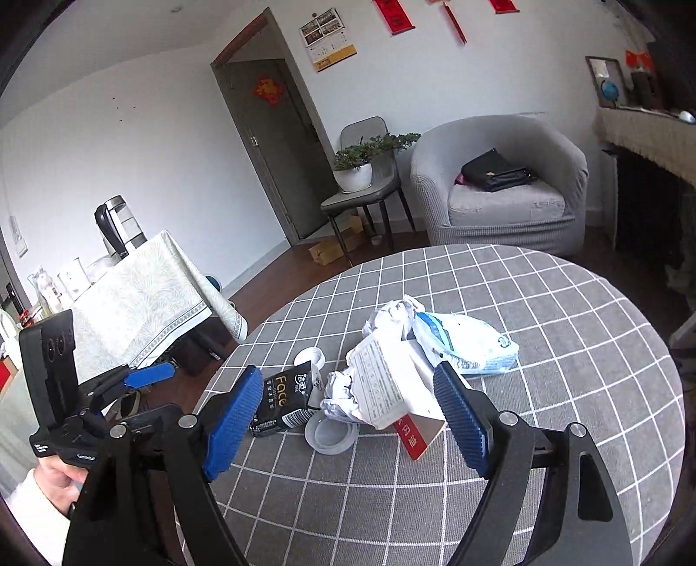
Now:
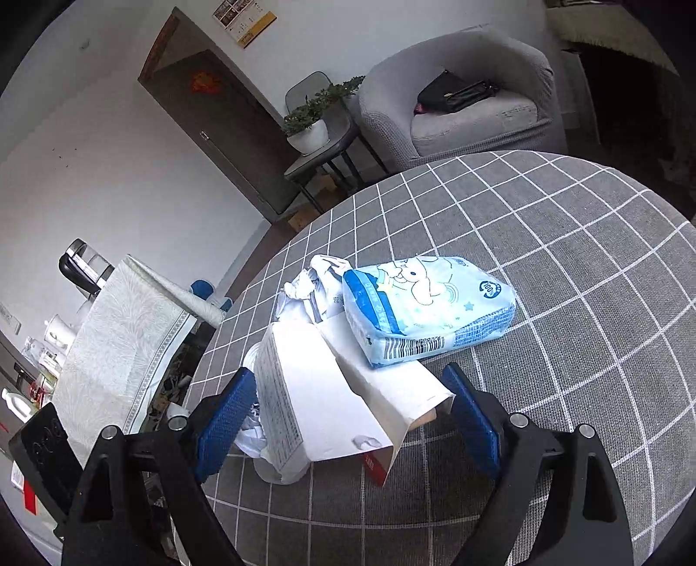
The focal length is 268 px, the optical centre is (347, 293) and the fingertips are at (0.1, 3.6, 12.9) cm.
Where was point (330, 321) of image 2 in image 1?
[410, 342]
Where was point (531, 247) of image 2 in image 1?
[530, 324]
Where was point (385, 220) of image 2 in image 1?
[429, 281]
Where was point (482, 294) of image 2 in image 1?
[499, 344]
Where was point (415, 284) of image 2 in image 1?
[461, 330]
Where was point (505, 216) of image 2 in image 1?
[517, 300]
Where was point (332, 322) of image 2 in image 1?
[412, 342]
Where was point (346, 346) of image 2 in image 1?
[420, 358]
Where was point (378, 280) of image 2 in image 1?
[442, 323]
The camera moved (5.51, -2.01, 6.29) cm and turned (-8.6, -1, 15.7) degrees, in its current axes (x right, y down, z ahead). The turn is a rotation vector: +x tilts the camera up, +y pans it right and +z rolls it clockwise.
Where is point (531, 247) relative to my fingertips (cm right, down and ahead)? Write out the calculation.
Match in image 1: (530, 324)
Lens distortion: too large to triangulate
Depth ≈ 13.1 cm
Right of the camera ≈ 11.0 cm
Down from the camera ≈ -2.8 cm
Offset = (right, down, depth) − fingertips = (11.0, -2.8, 13.1) − (0.1, 3.6, 12.9) = (10.9, -6.4, 0.2) cm
Would the fingertips close on that exact spot? no
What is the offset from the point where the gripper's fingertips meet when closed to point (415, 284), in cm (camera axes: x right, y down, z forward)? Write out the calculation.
Match in image 1: (461, 330)
Lens distortion: too large to triangulate
Depth ≈ 11.9 cm
Right of the camera = (x − centre x) × depth / focal length = (415 − 347) × 11.9 / 268 = 3.0 cm
Down from the camera = (y − centre y) × depth / focal length = (284 − 293) × 11.9 / 268 = -0.4 cm
Offset = (right, down, depth) − fingertips = (3.0, -0.4, 11.9) − (0.1, 3.6, 12.9) = (2.9, -4.0, -1.0) cm
Would the fingertips close on that exact spot? no
